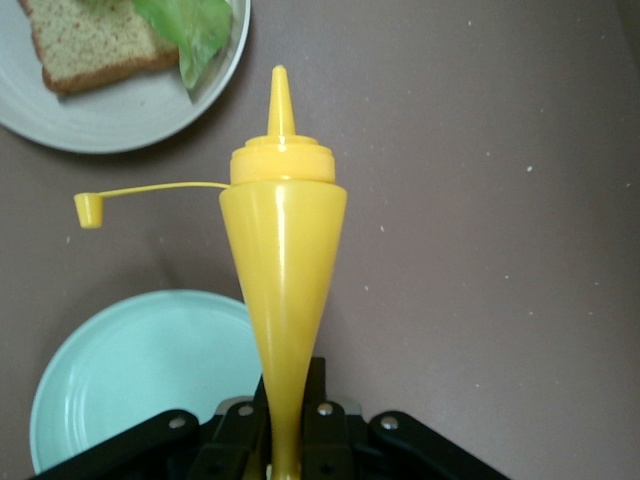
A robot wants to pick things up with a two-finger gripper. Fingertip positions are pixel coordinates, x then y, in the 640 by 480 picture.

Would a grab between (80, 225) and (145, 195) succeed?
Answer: Yes

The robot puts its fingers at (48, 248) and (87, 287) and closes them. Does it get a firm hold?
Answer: No

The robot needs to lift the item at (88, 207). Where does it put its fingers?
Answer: [[63, 196], [149, 216]]

